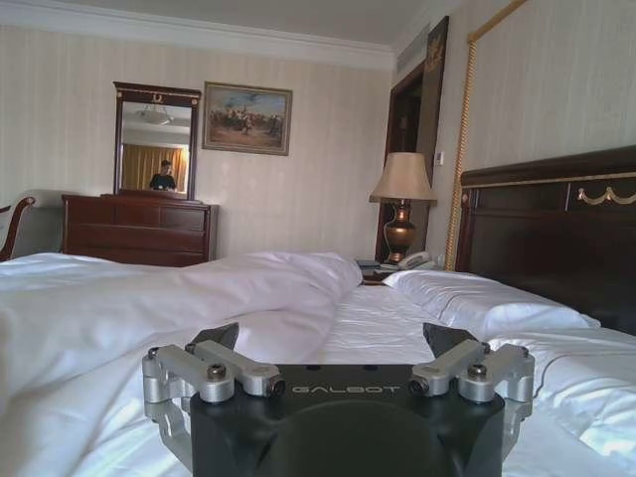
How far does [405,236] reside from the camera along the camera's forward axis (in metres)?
2.50

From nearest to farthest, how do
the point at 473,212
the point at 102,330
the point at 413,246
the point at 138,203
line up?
the point at 102,330
the point at 473,212
the point at 413,246
the point at 138,203

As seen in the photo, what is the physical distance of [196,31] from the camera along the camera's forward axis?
3507 mm

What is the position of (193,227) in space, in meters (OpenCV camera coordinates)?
(-0.994, -0.118, 3.223)

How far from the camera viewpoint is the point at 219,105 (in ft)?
11.77

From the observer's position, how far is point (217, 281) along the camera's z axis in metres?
0.60

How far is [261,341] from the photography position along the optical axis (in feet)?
1.98

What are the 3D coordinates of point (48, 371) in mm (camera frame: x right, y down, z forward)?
(-267, 131, 388)

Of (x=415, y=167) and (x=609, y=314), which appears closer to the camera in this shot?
(x=609, y=314)

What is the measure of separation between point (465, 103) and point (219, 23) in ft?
7.95

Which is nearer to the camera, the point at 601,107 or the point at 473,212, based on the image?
the point at 601,107

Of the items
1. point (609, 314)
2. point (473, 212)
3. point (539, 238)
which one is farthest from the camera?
point (473, 212)

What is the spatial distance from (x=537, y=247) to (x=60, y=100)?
389.0 centimetres

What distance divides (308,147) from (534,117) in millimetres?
2333

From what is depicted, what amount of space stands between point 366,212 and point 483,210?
197.5cm

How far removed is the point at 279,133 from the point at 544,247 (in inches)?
106.87

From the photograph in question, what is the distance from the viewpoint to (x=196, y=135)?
3569 mm

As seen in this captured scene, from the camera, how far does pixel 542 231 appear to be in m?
1.50

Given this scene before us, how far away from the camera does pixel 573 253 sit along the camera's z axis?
52.62 inches

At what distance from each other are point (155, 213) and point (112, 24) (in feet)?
5.85

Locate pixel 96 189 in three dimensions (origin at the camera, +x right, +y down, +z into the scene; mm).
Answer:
(-1983, -477, 3545)

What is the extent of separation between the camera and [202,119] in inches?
141.23

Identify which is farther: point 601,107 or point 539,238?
point 539,238
